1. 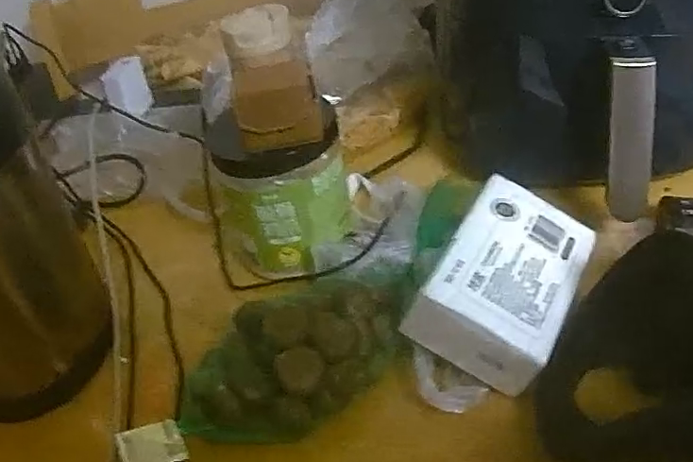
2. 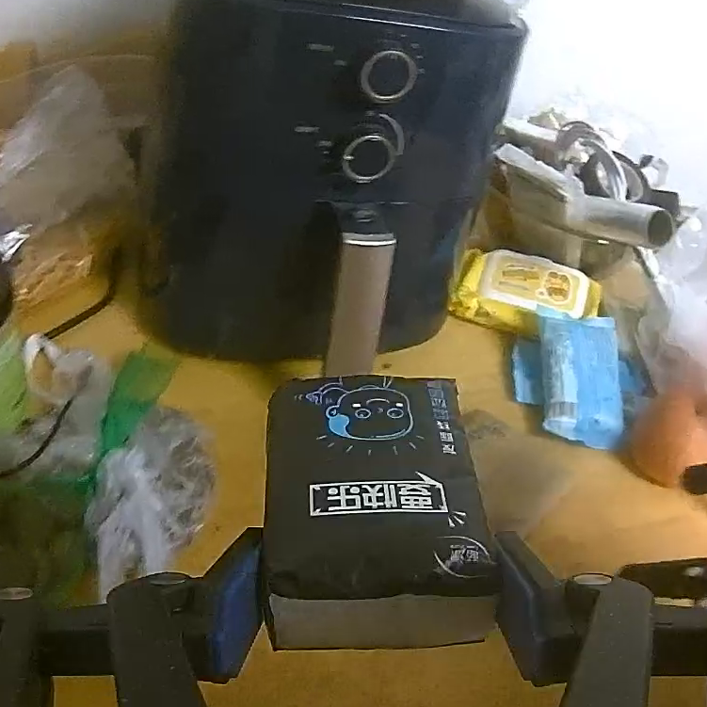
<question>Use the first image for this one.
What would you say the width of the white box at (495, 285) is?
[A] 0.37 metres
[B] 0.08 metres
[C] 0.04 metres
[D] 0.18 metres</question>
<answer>[B]</answer>
